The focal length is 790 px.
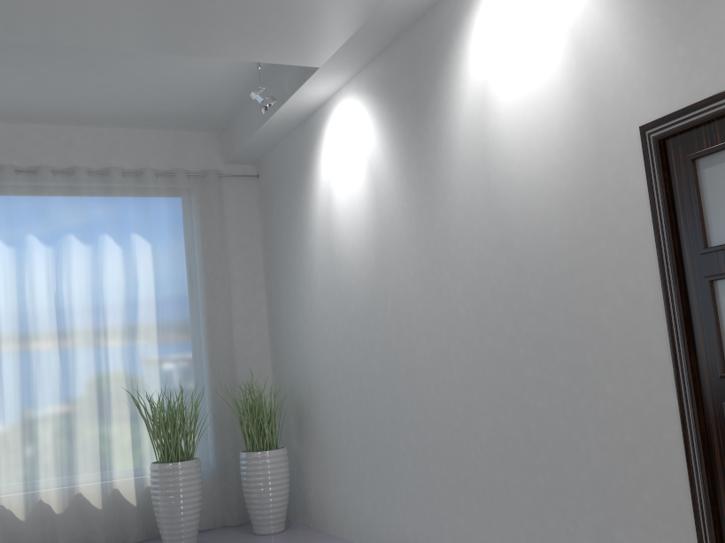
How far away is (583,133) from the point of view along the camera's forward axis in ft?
11.1

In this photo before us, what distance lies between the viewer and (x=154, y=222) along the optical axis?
22.0 feet

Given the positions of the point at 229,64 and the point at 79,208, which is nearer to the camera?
the point at 229,64

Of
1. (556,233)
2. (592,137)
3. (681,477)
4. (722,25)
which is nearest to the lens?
(722,25)

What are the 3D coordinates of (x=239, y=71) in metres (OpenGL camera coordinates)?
(-0.92, 1.49, -5.83)

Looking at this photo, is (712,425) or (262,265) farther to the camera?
(262,265)

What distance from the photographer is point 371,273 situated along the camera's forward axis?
5227 millimetres

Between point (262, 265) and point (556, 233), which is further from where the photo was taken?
point (262, 265)

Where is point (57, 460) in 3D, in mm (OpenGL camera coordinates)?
(-2396, -1487, -6099)

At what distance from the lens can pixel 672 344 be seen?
298 cm

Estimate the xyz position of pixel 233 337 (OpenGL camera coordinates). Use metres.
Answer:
(-1.15, -0.58, -6.92)

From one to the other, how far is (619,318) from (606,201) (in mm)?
488

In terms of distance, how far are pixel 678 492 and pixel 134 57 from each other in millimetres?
4335

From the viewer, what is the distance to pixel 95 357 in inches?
249

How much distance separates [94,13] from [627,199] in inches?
112

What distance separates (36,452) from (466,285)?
12.7 ft

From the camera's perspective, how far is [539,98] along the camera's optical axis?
364cm

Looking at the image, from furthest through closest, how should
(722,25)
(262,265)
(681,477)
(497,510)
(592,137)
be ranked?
1. (262,265)
2. (497,510)
3. (592,137)
4. (681,477)
5. (722,25)

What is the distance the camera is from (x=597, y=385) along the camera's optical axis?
3360mm

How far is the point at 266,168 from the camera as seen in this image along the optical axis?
23.1ft

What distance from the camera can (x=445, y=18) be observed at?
4330 millimetres

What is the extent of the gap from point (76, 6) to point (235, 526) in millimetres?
4405

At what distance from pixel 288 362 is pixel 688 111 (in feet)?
14.5
